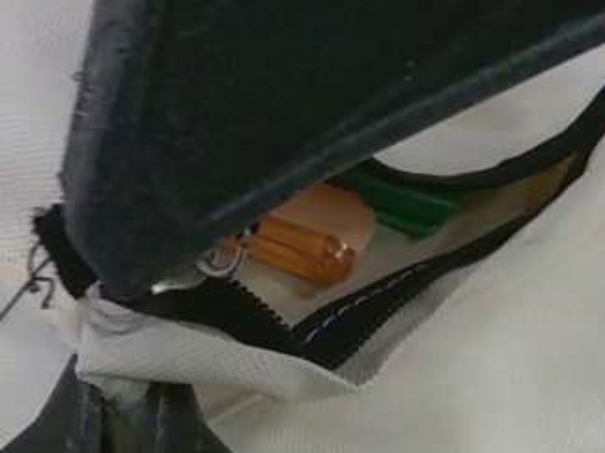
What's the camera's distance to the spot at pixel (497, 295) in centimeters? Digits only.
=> 21.1
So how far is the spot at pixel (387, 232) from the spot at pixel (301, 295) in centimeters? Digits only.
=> 3.0
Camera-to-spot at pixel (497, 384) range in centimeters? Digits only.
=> 20.1
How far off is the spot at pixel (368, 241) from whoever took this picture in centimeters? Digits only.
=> 20.0
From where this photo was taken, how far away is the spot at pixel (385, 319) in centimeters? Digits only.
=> 19.0
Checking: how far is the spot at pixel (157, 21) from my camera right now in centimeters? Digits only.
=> 8.1
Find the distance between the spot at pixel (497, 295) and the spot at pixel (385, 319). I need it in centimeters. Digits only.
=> 3.6
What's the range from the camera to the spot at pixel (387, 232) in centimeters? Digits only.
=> 21.0
